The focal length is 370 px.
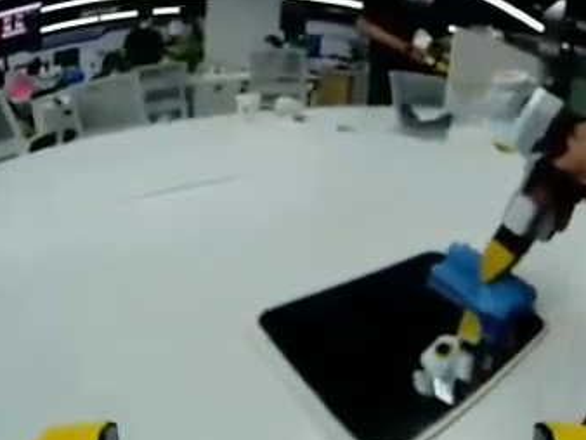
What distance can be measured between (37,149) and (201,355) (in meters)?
2.10

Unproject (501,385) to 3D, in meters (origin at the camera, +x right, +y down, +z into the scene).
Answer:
(0.159, 0.122, 0.226)

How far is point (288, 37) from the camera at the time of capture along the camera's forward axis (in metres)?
3.98

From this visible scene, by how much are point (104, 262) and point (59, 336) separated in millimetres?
121

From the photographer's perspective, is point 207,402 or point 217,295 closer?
point 207,402

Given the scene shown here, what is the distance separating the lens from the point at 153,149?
2.629 feet

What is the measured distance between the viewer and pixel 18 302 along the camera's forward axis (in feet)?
1.00

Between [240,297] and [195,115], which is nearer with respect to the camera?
[240,297]

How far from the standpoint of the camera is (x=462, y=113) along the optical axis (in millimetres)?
1232

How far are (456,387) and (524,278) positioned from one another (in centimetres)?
20.7

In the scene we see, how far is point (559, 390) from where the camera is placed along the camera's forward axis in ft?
0.70

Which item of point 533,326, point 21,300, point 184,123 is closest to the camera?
point 533,326

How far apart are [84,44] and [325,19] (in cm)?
366.2

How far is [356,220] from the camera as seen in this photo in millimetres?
474

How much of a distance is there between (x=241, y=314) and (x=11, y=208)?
0.54 metres

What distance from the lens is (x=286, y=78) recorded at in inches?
122.37

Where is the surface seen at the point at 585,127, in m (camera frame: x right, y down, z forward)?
(0.242, -0.088, 0.231)

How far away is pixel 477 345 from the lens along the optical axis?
26.1 cm

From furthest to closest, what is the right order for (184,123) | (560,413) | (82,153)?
(184,123) → (82,153) → (560,413)

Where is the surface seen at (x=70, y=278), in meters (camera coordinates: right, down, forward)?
(-0.246, 0.056, 0.348)

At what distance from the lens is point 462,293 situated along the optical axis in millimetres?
313

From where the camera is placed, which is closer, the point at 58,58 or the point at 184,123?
the point at 184,123

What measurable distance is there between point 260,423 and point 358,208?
1.159 ft
